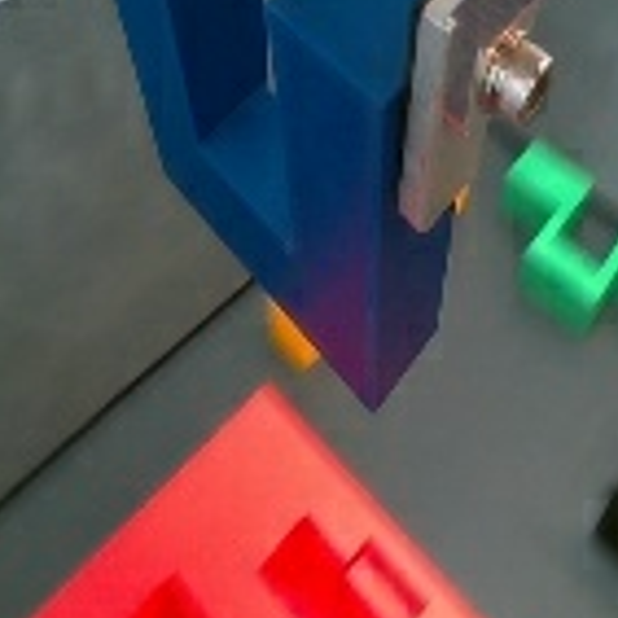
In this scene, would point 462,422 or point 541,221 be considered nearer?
point 462,422

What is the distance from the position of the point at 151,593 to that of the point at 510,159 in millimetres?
450

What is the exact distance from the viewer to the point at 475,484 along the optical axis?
460 millimetres

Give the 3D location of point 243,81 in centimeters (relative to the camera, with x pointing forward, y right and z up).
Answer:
(20.3, -2.0, 5.1)

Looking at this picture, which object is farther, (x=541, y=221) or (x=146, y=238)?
(x=541, y=221)

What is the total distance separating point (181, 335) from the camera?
0.500 metres

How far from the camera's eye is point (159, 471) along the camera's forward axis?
1.480ft

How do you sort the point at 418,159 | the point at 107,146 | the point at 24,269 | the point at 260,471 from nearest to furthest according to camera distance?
the point at 418,159 → the point at 260,471 → the point at 24,269 → the point at 107,146

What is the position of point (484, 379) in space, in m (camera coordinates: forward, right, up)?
(0.506, 0.129, -0.038)

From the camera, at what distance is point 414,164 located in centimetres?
12.8

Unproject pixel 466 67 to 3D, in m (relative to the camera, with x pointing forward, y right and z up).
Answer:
(0.109, 0.026, 0.029)

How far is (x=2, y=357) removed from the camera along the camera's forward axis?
428 mm

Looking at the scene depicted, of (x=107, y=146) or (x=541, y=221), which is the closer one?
(x=107, y=146)

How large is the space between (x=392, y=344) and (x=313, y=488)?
22.1cm

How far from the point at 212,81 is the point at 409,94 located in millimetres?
87

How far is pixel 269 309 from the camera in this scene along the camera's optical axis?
0.527 meters

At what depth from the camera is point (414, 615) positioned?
1.191 ft

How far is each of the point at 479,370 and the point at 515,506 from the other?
3.36 inches

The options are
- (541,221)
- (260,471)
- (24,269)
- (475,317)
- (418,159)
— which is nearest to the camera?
(418,159)

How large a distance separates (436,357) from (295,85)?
1.290ft

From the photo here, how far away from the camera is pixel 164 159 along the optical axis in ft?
0.746

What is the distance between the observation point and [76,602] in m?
0.349

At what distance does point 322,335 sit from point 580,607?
0.305 m
